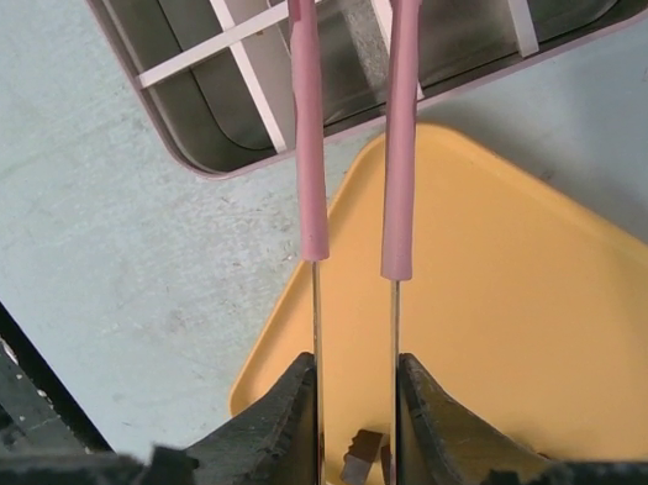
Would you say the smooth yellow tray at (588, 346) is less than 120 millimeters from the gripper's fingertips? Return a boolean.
false
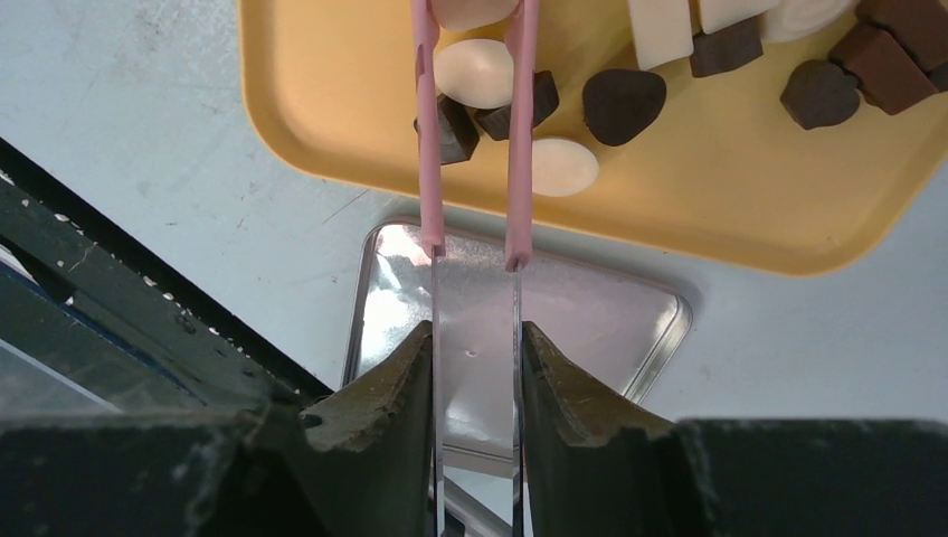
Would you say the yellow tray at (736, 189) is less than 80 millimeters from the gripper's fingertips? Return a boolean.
false
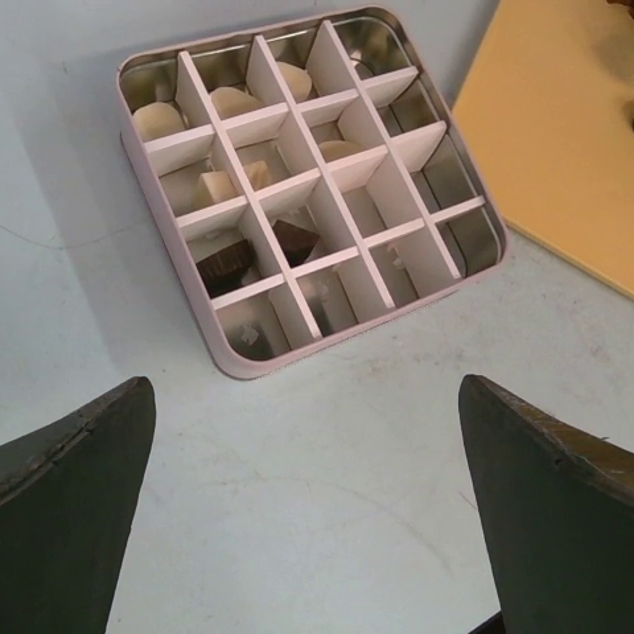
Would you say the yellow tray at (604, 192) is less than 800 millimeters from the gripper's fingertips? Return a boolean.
true
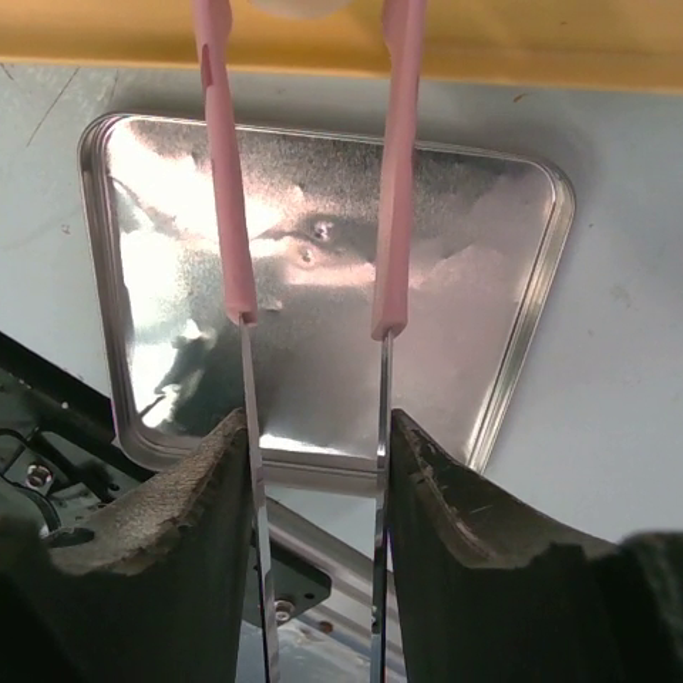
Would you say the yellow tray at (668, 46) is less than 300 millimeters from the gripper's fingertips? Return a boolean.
true
